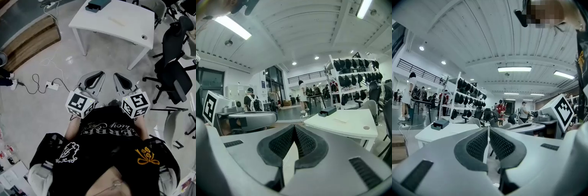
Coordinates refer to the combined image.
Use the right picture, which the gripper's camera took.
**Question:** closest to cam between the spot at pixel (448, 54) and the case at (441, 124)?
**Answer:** the case at (441, 124)

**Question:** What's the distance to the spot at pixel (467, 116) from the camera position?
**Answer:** about 1.8 metres

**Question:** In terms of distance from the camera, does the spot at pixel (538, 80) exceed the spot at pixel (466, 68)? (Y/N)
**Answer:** Y

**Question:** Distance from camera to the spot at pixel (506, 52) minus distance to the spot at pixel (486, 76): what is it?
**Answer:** about -1.6 metres

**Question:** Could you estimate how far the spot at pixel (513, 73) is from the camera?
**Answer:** about 2.6 metres

